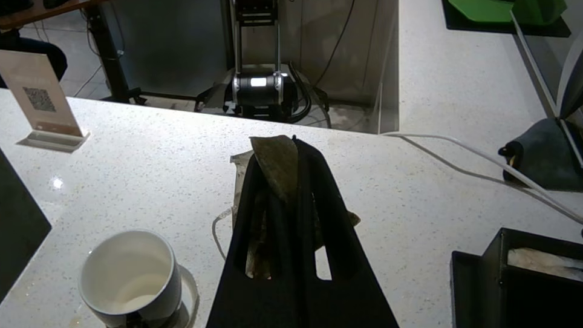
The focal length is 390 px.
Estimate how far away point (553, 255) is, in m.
0.363
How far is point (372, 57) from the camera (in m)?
1.691
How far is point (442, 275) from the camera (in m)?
0.440
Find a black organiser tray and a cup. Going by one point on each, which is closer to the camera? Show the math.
Black organiser tray: pixel (531, 314), depth ≈ 35.9 cm
Cup: pixel (130, 270), depth ≈ 41.0 cm
Compare the depths: 35.9 < 41.0
Closer to the camera: black organiser tray
